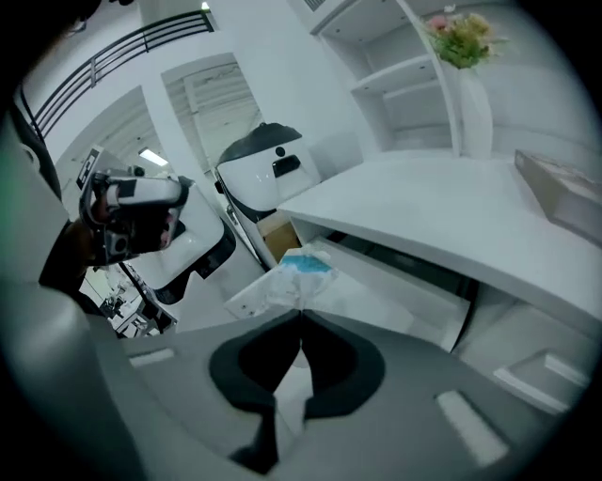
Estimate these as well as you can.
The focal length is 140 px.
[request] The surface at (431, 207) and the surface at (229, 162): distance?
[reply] Approximately 79.3 cm.
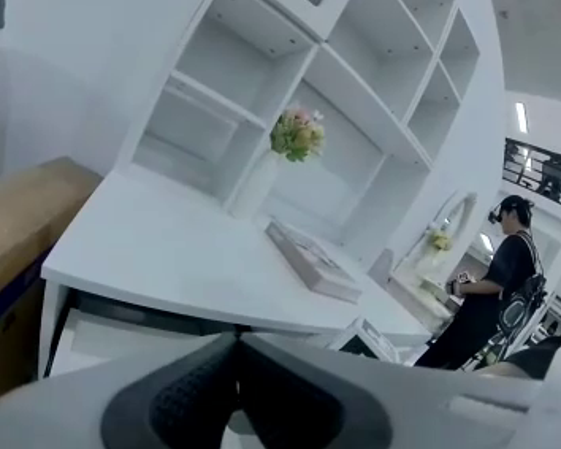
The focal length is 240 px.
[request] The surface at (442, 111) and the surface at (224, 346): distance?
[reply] Approximately 126.3 cm.
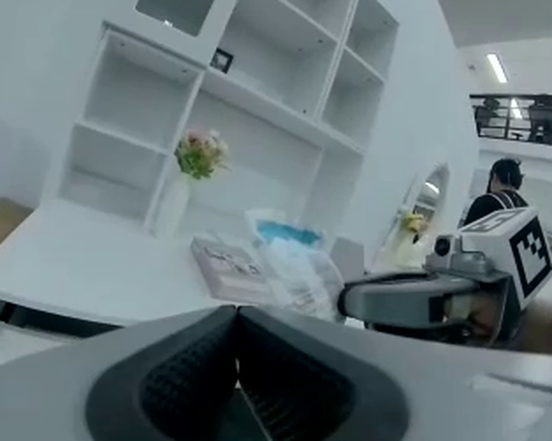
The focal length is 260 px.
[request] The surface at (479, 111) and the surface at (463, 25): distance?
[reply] Approximately 177.6 cm.
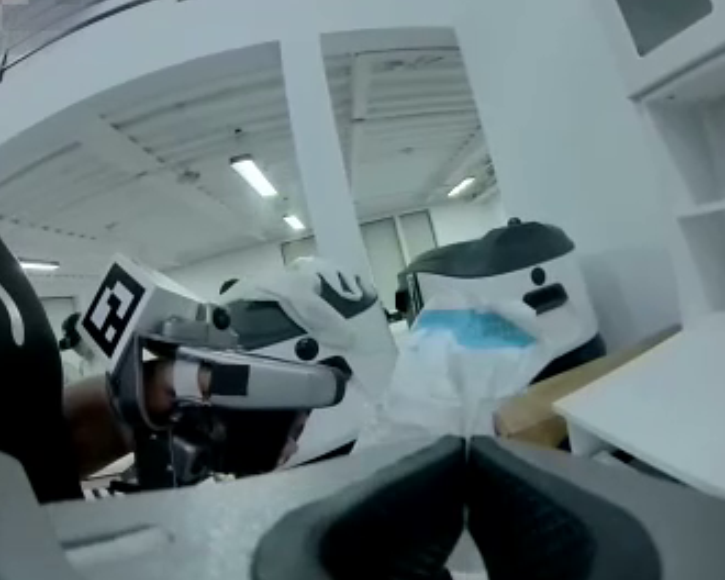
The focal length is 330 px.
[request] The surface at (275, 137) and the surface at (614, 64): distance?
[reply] Approximately 292.9 cm.
